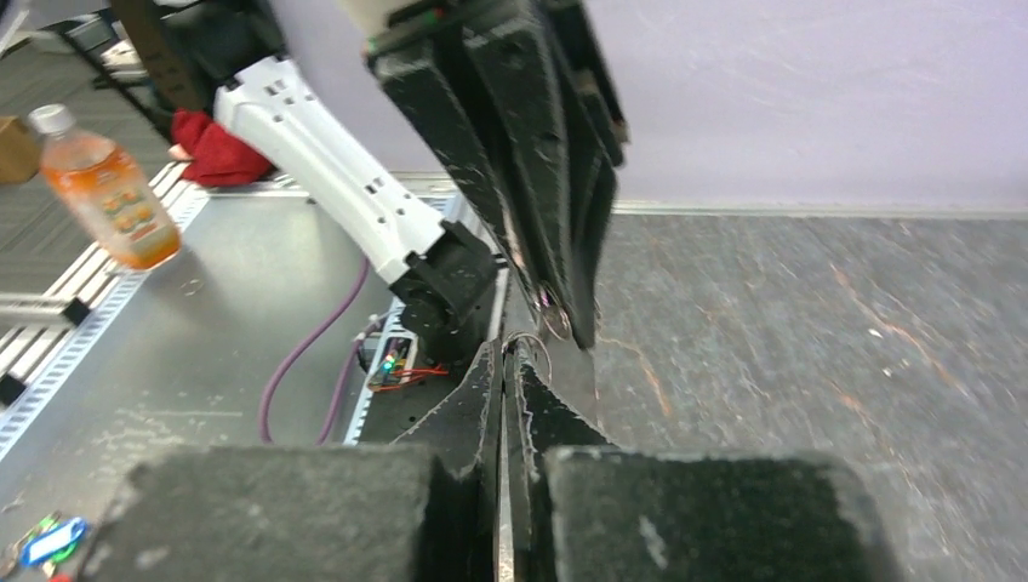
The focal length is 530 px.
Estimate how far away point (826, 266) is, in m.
0.59
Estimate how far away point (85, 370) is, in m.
0.57
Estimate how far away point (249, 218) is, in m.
0.73
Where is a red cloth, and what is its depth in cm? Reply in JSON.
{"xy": [229, 164], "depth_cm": 76.8}
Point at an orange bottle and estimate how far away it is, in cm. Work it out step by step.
Pixel: (95, 175)
Edge pixels: (70, 210), (133, 159)
Size in the image = sqrt((133 - 70)^2 + (210 - 159)^2) = 81 px
True size: about 8.7 cm
Depth = focal length * true size / size in the image = 530 * 8.7 / 81 = 56.9 cm
